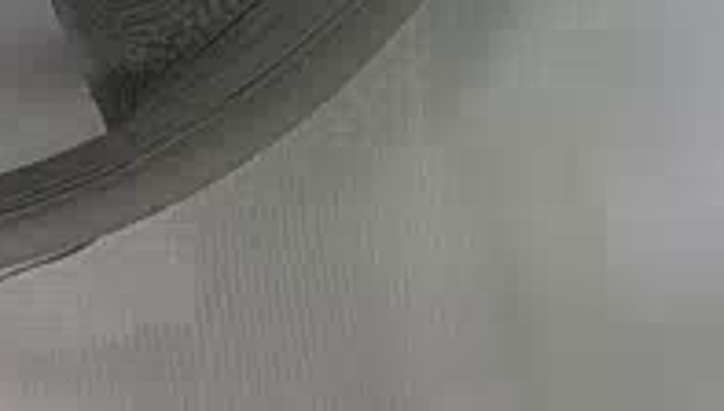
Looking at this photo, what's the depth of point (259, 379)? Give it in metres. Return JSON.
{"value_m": 0.186}
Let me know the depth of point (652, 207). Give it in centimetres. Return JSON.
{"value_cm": 20.5}
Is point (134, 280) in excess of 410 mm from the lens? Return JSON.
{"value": false}
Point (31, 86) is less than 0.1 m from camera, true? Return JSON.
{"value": false}
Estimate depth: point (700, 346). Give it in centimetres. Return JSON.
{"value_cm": 20.3}
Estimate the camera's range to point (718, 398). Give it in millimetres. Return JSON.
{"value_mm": 203}
